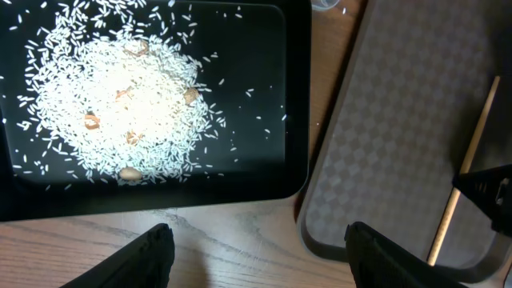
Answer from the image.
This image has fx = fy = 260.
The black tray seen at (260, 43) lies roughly 19.8 cm from the fingertips.
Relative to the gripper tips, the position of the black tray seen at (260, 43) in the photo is higher.
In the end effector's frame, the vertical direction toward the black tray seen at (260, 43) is up.
